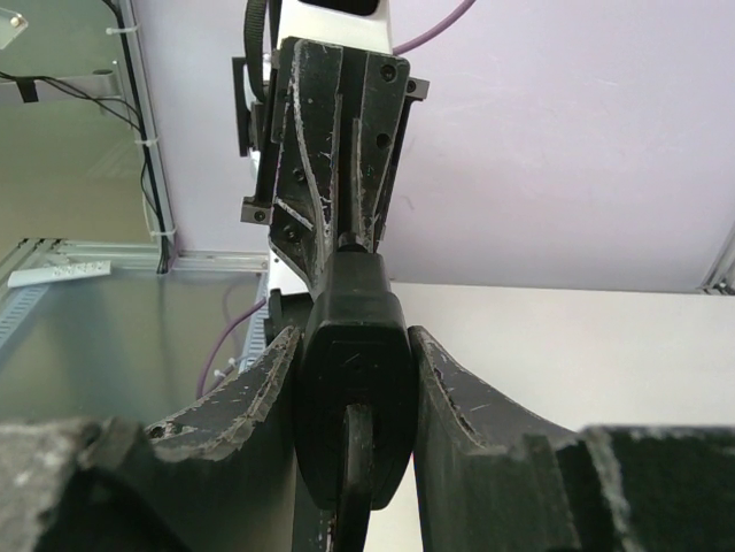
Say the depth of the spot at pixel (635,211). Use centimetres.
~86.7 centimetres
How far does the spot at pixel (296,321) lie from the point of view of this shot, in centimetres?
~52.7 centimetres
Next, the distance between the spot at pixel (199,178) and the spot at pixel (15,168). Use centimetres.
~77.8 centimetres
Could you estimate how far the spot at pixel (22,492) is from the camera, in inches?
~1.3 inches
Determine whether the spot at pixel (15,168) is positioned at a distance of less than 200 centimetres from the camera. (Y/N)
Y
